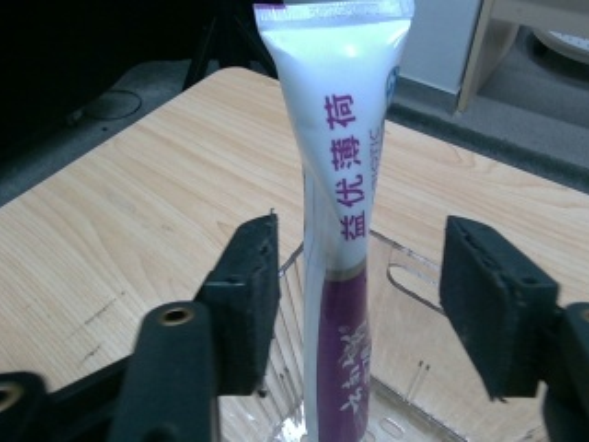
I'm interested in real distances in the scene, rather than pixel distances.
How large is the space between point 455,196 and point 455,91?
1.17 metres

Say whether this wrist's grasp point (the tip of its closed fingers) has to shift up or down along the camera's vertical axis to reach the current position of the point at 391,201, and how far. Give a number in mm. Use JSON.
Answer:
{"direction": "up", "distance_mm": 24}

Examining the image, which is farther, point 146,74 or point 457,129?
point 146,74

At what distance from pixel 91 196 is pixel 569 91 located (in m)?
1.62

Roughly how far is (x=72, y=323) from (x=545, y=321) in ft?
0.90

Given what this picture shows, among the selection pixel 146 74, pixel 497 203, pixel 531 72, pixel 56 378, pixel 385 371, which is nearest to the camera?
pixel 385 371

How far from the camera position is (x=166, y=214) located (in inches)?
12.50

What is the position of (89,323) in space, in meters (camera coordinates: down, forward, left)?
(0.065, 0.262, 0.129)

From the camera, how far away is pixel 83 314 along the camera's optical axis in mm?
267

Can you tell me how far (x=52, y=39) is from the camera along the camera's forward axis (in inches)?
48.88

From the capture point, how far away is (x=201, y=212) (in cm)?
31.6

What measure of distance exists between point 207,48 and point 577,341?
144.6 cm

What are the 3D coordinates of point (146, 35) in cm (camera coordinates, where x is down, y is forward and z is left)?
(-66.2, 146.9, 52.5)

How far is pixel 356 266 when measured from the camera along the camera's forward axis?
0.313ft

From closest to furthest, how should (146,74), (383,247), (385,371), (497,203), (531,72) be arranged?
(383,247) < (385,371) < (497,203) < (531,72) < (146,74)

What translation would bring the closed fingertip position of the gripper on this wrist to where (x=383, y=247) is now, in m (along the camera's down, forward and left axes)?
(0.001, 0.035, -0.015)

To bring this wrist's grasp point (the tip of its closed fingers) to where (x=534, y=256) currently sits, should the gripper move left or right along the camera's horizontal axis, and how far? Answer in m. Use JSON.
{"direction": "right", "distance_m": 0.149}

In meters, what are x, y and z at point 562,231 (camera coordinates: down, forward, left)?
(0.007, 0.276, -0.196)

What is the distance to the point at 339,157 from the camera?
0.270 ft

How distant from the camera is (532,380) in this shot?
70 millimetres

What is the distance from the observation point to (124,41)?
1418 mm

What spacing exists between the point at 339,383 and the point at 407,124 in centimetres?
130.1

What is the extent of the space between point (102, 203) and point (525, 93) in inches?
59.70

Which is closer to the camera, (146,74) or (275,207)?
(275,207)

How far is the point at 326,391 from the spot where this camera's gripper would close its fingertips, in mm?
63

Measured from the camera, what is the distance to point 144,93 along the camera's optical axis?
1.63 metres

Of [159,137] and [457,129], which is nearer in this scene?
[159,137]
